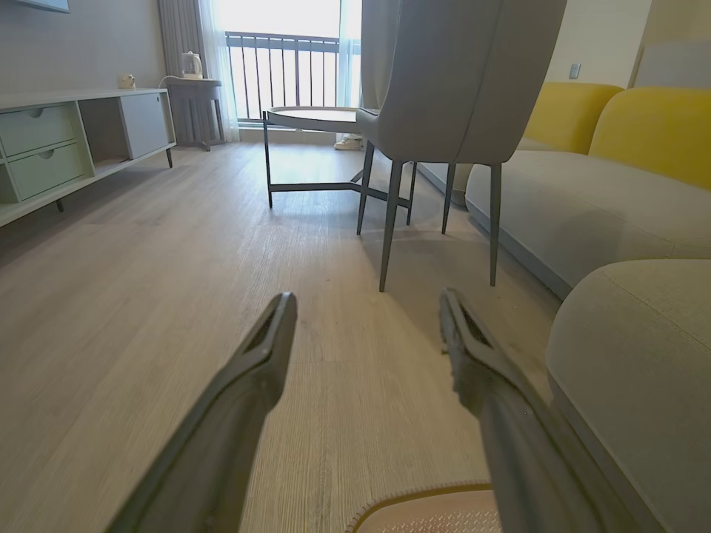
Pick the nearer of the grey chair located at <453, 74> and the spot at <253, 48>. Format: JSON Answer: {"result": "grey chair located at <453, 74>"}
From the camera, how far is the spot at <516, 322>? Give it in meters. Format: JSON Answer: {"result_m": 1.03}
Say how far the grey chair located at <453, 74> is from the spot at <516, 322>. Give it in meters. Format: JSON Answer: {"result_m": 0.70}
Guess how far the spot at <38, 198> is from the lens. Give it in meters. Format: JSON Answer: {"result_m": 1.41}
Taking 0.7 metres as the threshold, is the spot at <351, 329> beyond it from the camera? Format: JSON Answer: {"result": true}
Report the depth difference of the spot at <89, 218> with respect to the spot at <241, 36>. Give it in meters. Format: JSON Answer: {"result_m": -1.70}
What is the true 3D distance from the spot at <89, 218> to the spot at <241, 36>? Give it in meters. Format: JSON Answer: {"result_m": 2.63}
